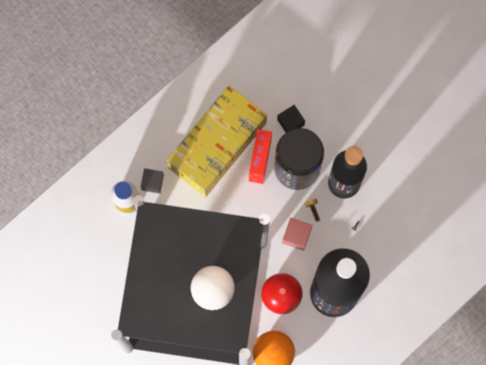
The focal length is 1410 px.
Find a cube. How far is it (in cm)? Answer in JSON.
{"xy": [297, 234], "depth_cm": 253.3}
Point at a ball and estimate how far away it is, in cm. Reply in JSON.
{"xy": [213, 287], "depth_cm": 223.9}
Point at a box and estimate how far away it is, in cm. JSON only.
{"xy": [216, 141], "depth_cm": 254.4}
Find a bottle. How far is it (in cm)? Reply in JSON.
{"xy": [124, 197], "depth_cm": 247.7}
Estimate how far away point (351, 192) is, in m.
2.535
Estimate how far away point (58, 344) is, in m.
2.535
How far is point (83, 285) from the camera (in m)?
2.557
